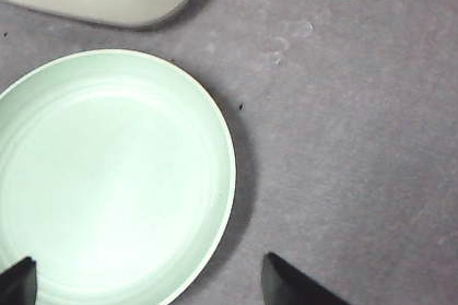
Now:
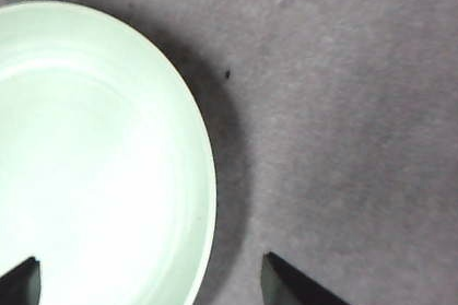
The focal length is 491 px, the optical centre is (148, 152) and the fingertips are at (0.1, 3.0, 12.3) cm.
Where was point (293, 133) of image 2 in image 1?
[287, 146]
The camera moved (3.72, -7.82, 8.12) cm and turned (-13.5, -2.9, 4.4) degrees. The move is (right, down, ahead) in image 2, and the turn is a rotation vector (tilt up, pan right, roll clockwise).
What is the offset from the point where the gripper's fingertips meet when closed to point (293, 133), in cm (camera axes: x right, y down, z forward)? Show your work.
Same point in image 1: (287, 146)
Lens distortion: small
Without the rotation = (287, 146) rotated by (13.5, 2.9, -4.4) degrees = (314, 14)
Shift in y = 14 − 133 = -119 px
Pixels from centre = 14 − 152 = -138 px
Depth = (focal length × move down − pixels from centre × move ahead) ÷ shift = (491 × (-7.82) − (-138) × 8.12) ÷ (-119) = (-3839.62 − (-1120.56)) ÷ (-119) = -2719.06 ÷ (-119) = 22.8 cm
Right of the camera = (x − centre x) × depth ÷ focal length = (293 − 148) × 22.8 ÷ 491 = 6.7 cm
Down from the camera = (y − centre y) × depth ÷ focal length = (133 − 152) × 22.8 ÷ 491 = -0.9 cm
Offset = (right, down, depth) − fingertips = (6.7, -0.9, 22.8) − (0.1, 3.0, 12.3) = (6.6, -3.9, 10.5) cm
Between the fingers? no
